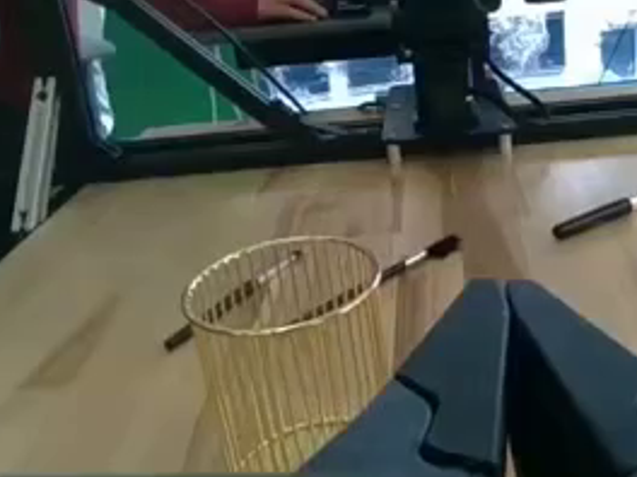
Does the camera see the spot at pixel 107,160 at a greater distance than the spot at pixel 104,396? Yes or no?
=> Yes
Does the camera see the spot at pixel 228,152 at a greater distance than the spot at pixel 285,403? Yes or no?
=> Yes
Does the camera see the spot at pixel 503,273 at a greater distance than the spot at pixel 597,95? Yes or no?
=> No
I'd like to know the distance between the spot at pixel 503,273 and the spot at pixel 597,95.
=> 38.4 cm
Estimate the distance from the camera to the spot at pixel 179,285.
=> 56.6 cm
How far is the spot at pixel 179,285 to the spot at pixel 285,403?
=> 27.0 cm
